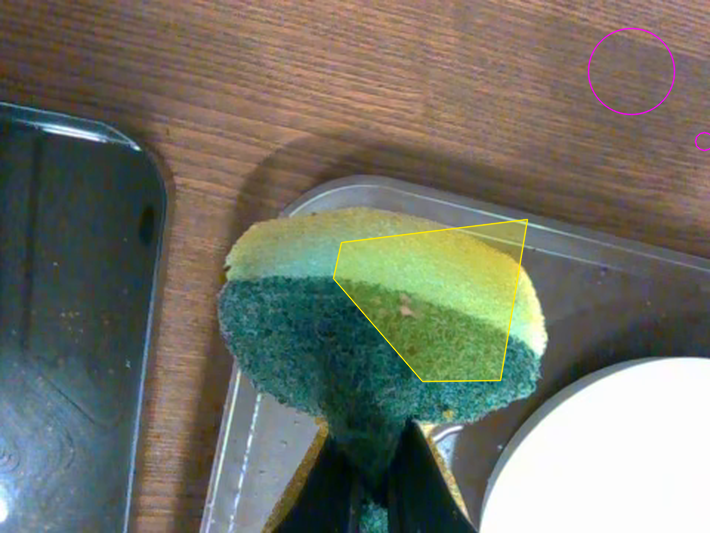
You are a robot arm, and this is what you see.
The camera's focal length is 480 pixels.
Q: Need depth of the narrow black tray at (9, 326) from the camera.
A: 214 mm.
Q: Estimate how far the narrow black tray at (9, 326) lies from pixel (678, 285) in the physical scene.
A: 317 mm.
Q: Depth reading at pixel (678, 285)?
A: 237 mm.
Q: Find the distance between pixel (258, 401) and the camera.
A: 231 mm.
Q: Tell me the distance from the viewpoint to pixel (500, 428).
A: 246 mm.
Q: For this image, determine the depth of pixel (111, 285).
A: 214 mm.
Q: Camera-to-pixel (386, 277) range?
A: 82 mm.
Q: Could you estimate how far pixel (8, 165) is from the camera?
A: 200 mm.
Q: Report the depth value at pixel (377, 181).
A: 202 mm.
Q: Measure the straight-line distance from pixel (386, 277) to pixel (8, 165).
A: 192 mm.
